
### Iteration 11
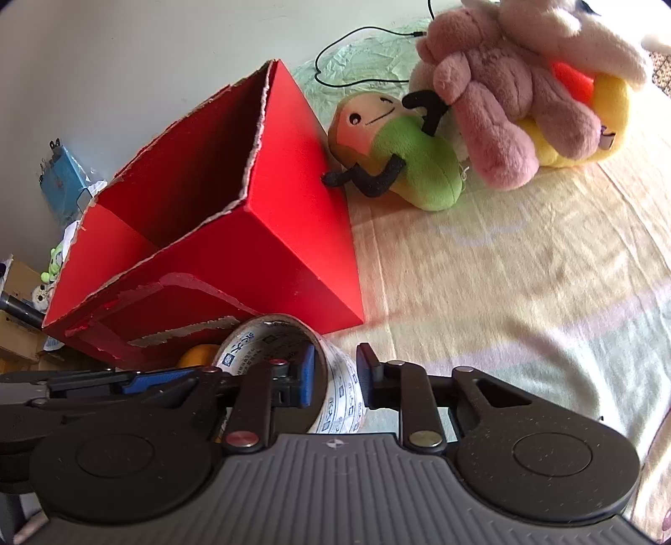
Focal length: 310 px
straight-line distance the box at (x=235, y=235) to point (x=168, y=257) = 3.8cm
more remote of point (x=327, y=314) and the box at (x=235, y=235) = point (x=327, y=314)
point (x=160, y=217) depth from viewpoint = 35.4cm
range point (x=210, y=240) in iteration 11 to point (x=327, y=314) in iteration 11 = 9.3cm
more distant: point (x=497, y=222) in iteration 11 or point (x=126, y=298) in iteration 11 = point (x=497, y=222) in iteration 11

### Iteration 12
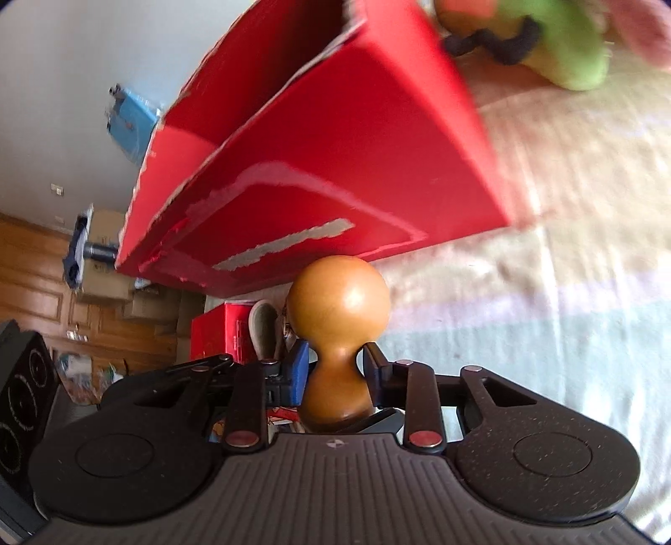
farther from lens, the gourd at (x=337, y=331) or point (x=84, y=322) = point (x=84, y=322)

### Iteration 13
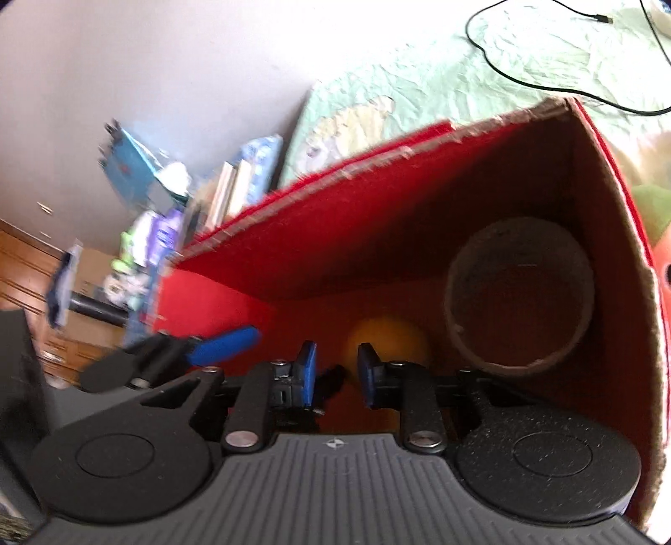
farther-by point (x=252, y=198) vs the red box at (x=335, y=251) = 29.2cm
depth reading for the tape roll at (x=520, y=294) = 18.1cm
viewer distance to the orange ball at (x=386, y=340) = 16.6cm
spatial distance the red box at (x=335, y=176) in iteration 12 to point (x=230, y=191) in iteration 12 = 4.4cm
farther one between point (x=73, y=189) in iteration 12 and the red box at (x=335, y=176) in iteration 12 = point (x=73, y=189) in iteration 12
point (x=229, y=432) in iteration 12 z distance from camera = 5.7cm
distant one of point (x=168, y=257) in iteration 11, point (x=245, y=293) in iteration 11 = point (x=245, y=293) in iteration 11
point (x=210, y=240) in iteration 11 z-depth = 12.8cm
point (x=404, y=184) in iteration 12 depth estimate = 11.7cm
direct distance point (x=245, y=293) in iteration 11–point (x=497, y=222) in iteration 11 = 17.7cm
